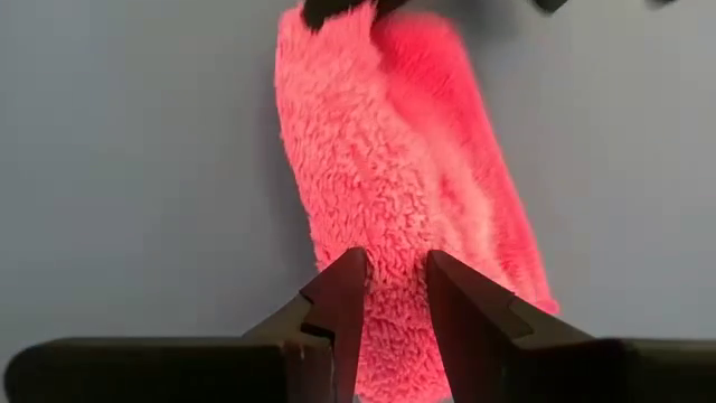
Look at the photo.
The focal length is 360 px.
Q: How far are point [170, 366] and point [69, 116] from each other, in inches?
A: 6.0in
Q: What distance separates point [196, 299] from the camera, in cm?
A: 13.6cm
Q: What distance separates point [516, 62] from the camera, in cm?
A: 21.4cm
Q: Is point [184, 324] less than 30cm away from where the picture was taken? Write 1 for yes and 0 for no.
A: 1
